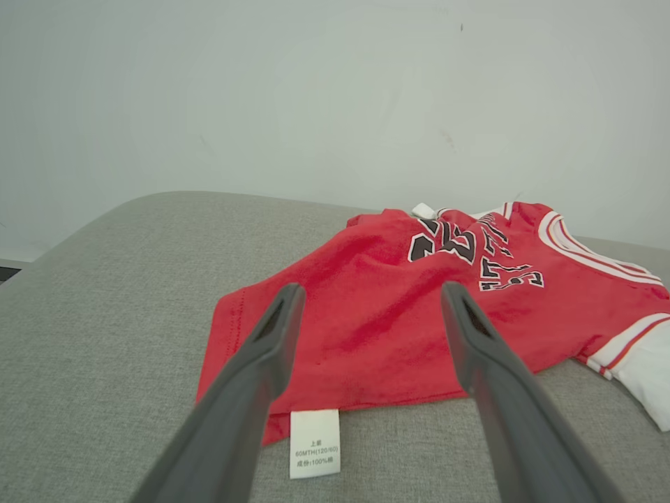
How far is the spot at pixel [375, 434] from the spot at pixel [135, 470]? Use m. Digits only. 0.124
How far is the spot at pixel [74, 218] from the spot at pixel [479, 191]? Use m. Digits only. 0.822
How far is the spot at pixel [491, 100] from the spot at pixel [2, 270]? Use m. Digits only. 1.094
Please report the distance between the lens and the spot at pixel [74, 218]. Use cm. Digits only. 73.7
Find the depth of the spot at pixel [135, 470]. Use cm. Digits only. 16.9
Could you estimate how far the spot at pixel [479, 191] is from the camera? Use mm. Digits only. 644
